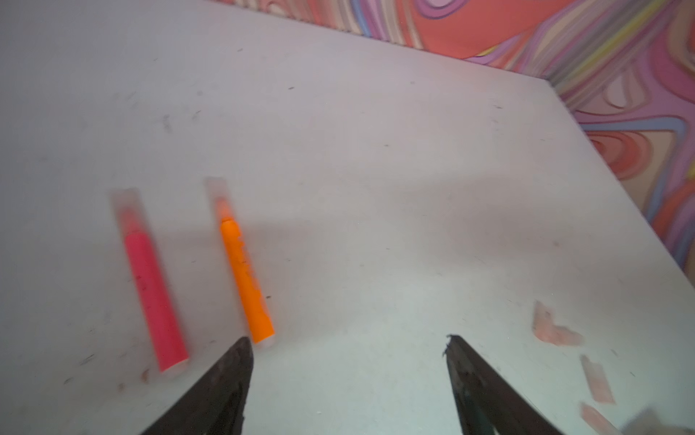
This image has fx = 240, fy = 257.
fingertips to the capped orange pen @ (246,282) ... 12.5 cm.
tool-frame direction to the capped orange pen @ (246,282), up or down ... Down.
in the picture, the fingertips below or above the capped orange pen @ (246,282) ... Below.
